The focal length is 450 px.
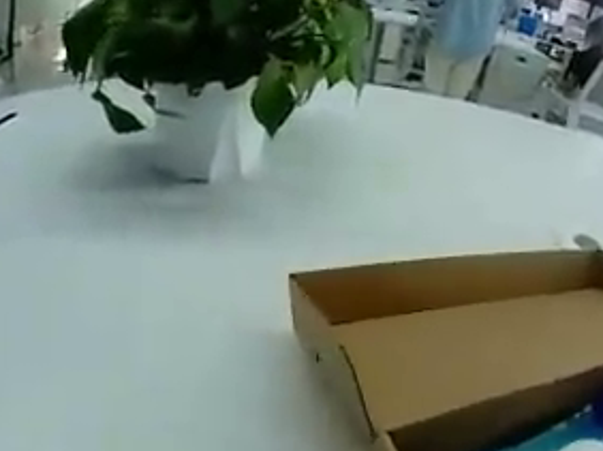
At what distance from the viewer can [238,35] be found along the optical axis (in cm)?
41.8

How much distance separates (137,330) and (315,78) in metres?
0.306

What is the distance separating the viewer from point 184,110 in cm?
48.3

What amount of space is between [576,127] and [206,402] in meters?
2.551

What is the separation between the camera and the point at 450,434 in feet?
0.582

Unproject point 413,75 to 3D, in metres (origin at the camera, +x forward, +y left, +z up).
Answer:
(2.794, -0.653, 0.999)

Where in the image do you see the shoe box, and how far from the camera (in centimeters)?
(539, 424), 20.0 centimeters

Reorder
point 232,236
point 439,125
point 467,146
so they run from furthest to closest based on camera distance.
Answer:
point 439,125 > point 467,146 > point 232,236

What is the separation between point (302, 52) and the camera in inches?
18.35

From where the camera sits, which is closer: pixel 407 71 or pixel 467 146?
pixel 467 146

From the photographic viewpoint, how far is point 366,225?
47.0 cm

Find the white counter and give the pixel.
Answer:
(37, 402)

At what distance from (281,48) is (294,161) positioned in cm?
18.2

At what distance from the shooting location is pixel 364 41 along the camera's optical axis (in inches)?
19.25

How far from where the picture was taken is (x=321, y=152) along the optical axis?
0.633m

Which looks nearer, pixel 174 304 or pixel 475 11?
pixel 174 304

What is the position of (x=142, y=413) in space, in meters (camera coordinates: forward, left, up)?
(0.274, 0.115, -0.114)

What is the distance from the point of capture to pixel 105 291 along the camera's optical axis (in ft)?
1.248

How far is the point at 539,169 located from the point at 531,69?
2355 millimetres
